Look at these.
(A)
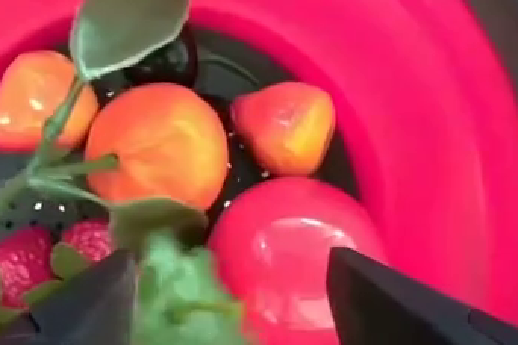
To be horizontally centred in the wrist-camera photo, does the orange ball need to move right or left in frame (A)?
right
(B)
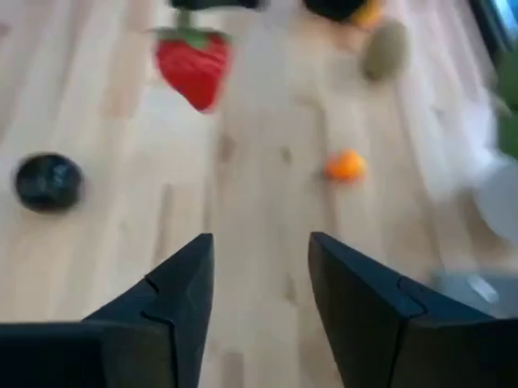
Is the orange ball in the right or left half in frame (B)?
right
